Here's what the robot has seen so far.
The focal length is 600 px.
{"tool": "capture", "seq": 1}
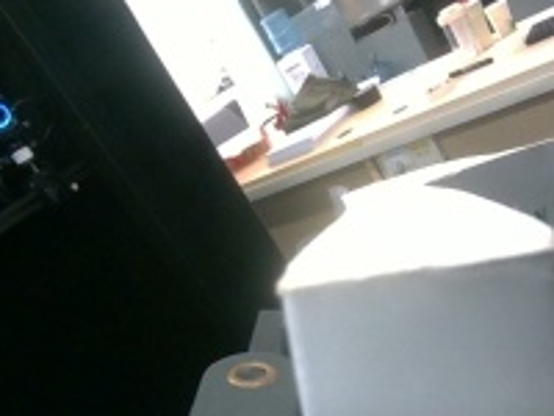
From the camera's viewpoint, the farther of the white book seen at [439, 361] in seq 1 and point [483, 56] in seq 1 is point [483, 56] in seq 1.
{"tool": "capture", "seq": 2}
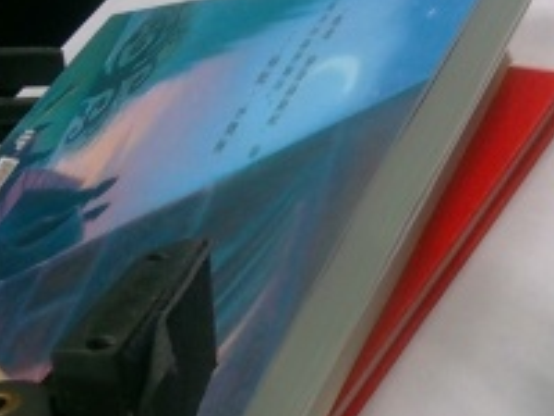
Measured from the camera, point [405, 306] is 0.16 m away.
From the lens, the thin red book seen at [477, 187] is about 0.17 m away.
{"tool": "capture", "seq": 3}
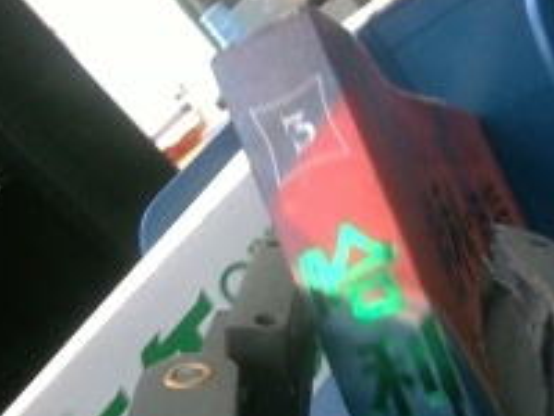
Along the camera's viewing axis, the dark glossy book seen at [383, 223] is 0.08 m out.
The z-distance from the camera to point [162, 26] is 4.43 m.
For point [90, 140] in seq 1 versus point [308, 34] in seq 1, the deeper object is point [308, 34] in seq 1.
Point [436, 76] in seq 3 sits 0.22 m from the camera.
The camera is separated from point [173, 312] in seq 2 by 0.08 m.
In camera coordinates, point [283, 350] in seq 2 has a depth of 0.14 m.
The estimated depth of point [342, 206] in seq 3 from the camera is 0.08 m.
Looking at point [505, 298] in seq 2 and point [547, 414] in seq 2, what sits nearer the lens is point [547, 414] in seq 2.
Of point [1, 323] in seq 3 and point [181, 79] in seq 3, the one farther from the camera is point [181, 79] in seq 3.
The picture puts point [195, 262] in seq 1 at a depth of 1.64 m.
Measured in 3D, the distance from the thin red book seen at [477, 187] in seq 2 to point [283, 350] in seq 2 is 0.08 m.
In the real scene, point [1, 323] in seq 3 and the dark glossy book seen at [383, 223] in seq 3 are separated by 1.49 m, point to point.
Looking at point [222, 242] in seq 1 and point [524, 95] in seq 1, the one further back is point [222, 242] in seq 1.
